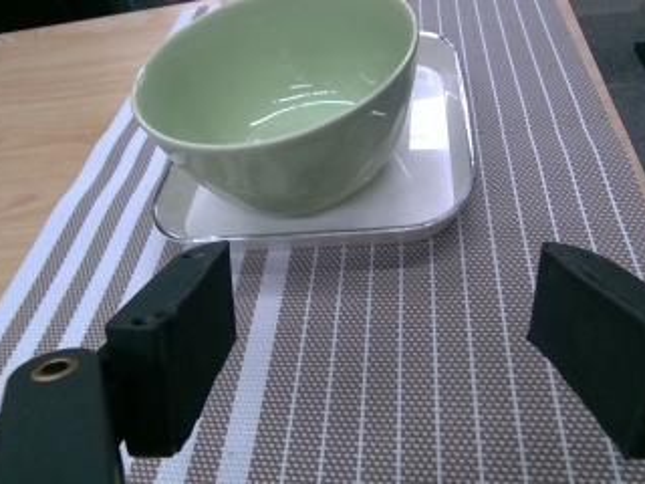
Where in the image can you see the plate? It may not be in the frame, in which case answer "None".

[426, 182]

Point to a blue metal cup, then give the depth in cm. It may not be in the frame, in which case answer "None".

None

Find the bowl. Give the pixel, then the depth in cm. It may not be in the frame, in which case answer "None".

[281, 99], 25 centimeters

